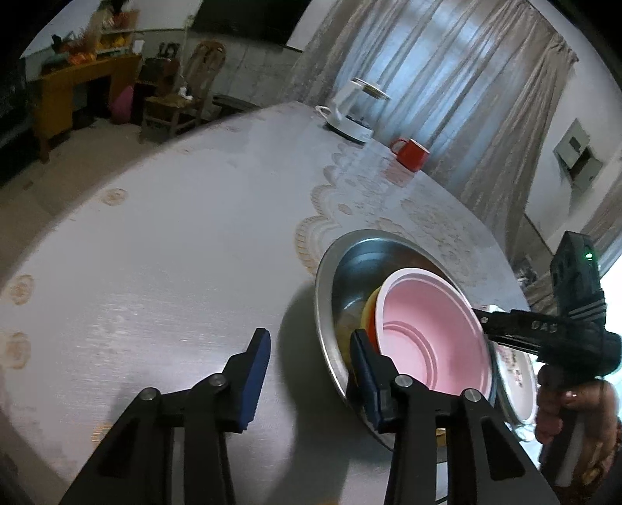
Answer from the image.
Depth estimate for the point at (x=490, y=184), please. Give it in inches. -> 55.4 in
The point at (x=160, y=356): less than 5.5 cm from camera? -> no
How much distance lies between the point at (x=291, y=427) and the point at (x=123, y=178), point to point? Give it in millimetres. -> 261 mm
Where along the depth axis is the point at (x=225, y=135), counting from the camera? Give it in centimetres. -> 30.2 cm
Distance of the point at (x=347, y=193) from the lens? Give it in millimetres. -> 334 mm
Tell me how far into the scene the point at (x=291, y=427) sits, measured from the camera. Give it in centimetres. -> 12.0 cm
